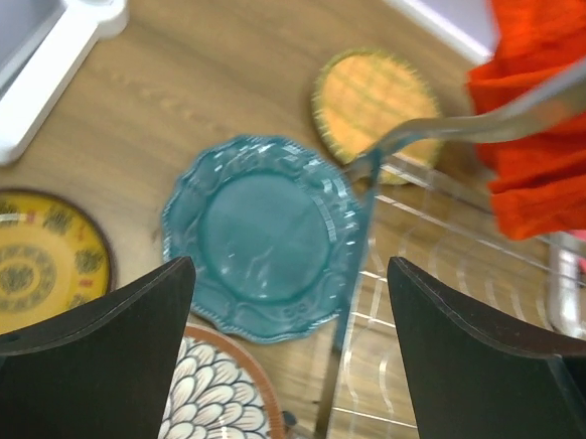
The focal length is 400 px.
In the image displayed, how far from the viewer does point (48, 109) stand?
364mm

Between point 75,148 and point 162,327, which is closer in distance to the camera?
point 162,327

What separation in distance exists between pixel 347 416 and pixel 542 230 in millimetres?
262

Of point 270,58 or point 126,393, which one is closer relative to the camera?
point 126,393

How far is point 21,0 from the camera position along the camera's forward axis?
39.0 cm

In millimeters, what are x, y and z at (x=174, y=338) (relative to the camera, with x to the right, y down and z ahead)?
(-40, 40, 133)

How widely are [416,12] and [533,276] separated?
1.347 feet

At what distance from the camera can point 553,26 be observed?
33.7cm

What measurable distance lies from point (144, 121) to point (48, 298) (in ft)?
0.608

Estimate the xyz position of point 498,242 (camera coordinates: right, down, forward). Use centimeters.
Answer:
(26.9, 3.0, 50.3)

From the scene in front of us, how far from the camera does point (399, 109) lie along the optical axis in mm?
498

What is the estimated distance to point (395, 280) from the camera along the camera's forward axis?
143 millimetres

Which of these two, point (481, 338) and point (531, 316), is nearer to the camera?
point (481, 338)

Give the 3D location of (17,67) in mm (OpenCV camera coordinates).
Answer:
(-271, -149, 393)

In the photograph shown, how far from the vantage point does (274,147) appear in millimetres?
416

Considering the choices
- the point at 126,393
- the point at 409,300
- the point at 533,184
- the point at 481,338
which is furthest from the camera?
the point at 533,184

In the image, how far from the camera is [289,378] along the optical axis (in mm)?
378

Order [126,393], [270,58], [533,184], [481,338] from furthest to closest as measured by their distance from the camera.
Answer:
[270,58] → [533,184] → [126,393] → [481,338]

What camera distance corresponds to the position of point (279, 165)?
16.47 inches

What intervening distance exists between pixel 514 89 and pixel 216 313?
0.329 m

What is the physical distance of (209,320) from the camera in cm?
35.2

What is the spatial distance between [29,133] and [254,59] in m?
0.242

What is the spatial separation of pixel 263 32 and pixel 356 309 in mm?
341
